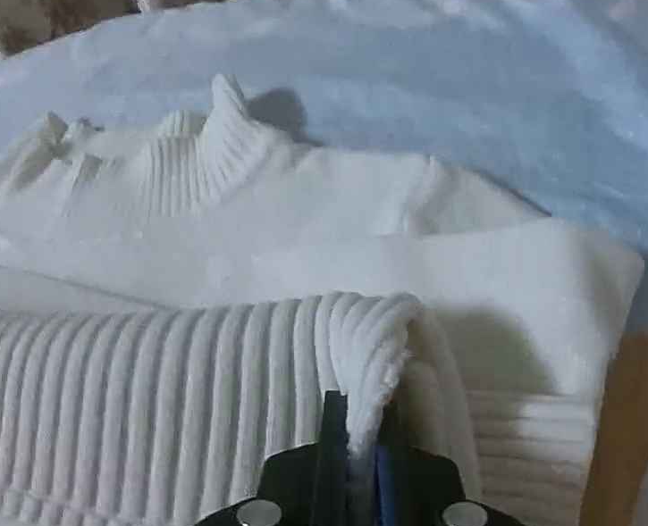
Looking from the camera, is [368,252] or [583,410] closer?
[583,410]

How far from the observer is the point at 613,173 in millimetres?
186

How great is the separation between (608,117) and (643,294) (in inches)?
3.47

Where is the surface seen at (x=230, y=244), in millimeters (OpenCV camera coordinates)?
(-34, -7, 199)

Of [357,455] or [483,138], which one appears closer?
[357,455]

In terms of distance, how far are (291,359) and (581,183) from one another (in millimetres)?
128

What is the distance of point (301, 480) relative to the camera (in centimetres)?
8.7

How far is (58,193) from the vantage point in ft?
0.80

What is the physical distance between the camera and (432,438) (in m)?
0.11

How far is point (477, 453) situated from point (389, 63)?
0.20 metres

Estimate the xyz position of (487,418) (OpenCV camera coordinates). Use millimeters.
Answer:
(37, 35, 119)

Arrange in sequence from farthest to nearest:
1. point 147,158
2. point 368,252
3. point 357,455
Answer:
1. point 147,158
2. point 368,252
3. point 357,455

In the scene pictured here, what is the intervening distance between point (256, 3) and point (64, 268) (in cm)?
22.2

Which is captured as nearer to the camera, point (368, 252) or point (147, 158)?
point (368, 252)

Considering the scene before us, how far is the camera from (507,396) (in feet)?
0.40

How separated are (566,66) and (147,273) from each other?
8.08 inches

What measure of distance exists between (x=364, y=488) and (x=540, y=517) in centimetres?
4.2

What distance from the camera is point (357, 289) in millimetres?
167

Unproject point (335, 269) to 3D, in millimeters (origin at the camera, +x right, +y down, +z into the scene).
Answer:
(4, 2, 174)

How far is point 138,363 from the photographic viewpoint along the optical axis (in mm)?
138

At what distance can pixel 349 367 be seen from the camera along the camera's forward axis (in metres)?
0.12

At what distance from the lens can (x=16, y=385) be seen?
0.14m

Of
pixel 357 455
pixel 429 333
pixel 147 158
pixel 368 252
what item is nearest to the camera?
pixel 357 455
